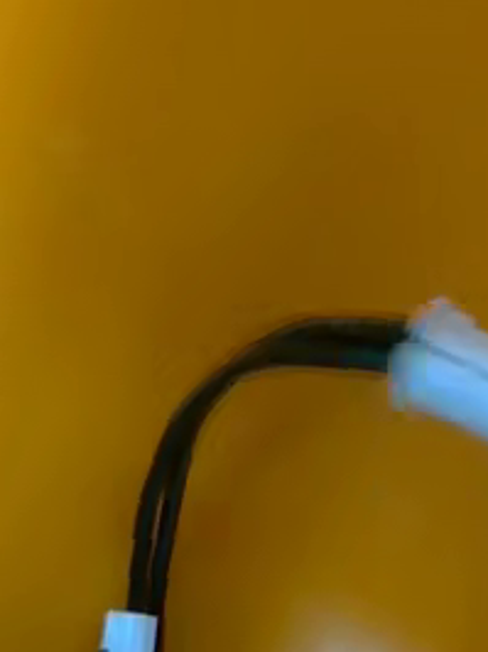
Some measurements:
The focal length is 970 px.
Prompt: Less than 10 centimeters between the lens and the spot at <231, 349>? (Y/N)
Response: Y

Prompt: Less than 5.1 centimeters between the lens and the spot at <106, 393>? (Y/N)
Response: N

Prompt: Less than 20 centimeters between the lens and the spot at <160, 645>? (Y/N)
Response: Y

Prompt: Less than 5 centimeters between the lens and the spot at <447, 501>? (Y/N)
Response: N

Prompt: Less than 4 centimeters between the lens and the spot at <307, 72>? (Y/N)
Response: N

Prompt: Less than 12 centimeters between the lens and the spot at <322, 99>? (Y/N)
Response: Y

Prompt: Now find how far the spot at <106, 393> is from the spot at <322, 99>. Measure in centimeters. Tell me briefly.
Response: That's roughly 3.1 centimeters.

